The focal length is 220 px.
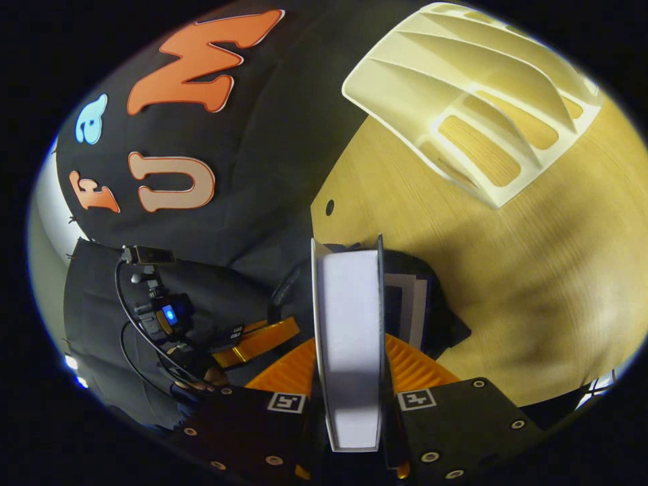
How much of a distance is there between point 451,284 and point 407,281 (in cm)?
6.9

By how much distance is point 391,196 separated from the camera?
401 mm

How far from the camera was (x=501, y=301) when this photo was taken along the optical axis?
0.180m

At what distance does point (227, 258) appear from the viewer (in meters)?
1.047

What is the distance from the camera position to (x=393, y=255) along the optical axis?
35.3 centimetres

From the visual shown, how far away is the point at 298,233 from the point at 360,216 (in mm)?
525

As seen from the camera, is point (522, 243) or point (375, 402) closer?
point (375, 402)

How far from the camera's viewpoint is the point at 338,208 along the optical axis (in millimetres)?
617

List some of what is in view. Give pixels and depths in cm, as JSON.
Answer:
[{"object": "white-covered book", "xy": [349, 324], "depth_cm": 10.9}]

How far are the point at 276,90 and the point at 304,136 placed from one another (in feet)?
0.613

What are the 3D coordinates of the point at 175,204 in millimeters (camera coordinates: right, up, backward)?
(-543, 159, -638)

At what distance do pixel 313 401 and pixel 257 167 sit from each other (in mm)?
664

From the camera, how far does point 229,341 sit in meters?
0.238

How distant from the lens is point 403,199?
36.8 centimetres

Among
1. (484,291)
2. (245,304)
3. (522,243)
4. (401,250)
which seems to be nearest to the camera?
(522,243)

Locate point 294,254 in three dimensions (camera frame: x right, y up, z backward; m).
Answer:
(-0.141, -0.060, -1.027)

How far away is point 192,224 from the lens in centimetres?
75.6

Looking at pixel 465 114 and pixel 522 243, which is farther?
pixel 465 114
